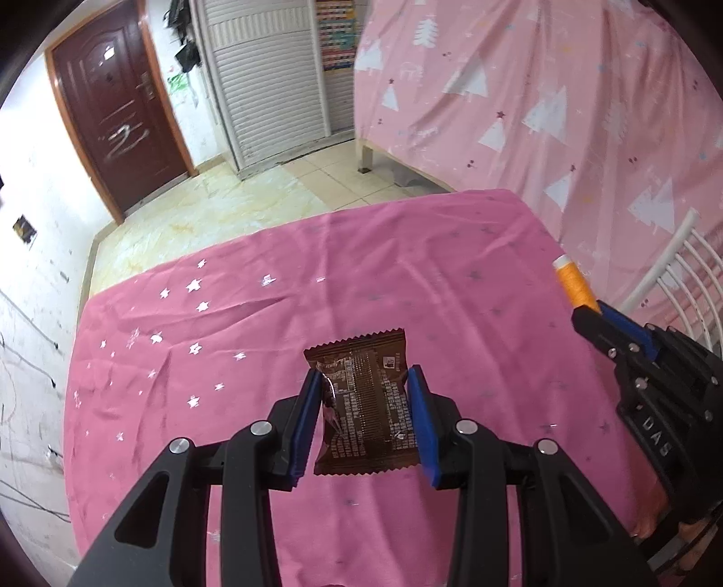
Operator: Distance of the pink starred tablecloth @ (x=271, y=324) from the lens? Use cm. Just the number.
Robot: 20.4
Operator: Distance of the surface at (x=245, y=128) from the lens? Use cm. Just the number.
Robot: 146.7
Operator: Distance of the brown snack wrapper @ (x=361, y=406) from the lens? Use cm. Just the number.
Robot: 11.0
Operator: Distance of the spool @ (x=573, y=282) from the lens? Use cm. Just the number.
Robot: 13.6
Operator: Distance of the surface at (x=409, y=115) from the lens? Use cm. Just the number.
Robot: 108.8
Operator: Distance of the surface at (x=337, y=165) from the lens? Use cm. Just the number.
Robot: 175.1
